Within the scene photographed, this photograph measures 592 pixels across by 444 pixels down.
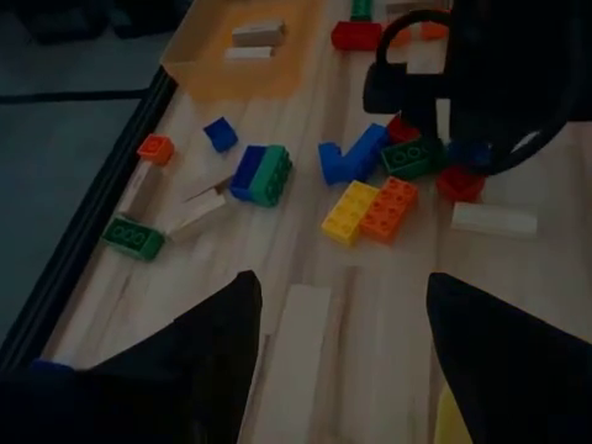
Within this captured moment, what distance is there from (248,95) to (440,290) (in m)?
0.512

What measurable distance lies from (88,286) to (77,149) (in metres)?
1.818

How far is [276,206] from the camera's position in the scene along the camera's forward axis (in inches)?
17.64

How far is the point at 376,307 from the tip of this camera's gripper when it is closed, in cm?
26.2

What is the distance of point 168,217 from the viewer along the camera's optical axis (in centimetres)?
45.8

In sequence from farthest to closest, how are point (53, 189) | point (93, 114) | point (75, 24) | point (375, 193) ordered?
point (75, 24)
point (93, 114)
point (53, 189)
point (375, 193)

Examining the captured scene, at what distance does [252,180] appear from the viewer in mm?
442

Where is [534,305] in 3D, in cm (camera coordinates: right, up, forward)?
(20.0, -7.0, 32.4)

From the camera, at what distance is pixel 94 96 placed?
2.223 m

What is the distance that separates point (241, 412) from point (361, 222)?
0.312m

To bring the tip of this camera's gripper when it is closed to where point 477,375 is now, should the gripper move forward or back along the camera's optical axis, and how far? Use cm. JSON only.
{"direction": "back", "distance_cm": 2.9}

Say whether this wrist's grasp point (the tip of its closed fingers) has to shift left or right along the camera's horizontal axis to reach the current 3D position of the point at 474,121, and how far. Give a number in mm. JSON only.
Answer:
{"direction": "right", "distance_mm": 109}

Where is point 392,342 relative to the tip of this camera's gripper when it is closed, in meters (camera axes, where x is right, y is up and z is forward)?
(0.068, -0.083, 0.229)

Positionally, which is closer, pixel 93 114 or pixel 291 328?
pixel 291 328

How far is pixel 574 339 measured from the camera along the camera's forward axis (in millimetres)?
67

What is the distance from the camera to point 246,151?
470 millimetres

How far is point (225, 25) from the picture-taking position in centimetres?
67.4

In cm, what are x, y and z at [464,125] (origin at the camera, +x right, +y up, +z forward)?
(12.1, 6.9, 28.0)

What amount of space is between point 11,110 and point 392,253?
2.717 metres

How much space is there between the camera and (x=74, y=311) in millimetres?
441

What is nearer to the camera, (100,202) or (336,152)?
(336,152)

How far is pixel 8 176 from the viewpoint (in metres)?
2.027

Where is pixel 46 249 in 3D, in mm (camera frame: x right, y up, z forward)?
(-1032, -115, 1685)

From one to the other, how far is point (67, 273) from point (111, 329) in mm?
92

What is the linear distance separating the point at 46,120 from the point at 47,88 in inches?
12.02

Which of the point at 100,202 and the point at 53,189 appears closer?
the point at 100,202

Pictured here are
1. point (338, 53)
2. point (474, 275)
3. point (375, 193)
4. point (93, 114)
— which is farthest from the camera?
point (93, 114)
